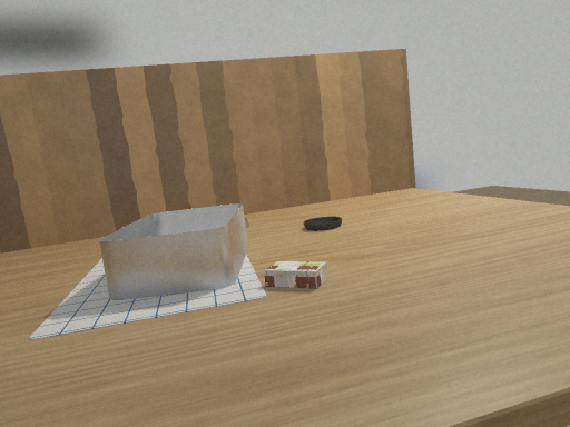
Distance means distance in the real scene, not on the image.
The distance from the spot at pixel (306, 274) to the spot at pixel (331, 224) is 358 millimeters.
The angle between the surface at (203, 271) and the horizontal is 90 degrees.
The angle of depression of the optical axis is 9 degrees.
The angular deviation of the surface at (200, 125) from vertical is 0 degrees.
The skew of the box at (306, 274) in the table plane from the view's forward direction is 64 degrees.
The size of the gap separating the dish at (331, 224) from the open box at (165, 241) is 152 millimeters.
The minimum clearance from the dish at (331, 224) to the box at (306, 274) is 297 millimeters.
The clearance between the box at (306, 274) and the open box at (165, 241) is 53 millimeters.
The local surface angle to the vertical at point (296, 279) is 0 degrees.
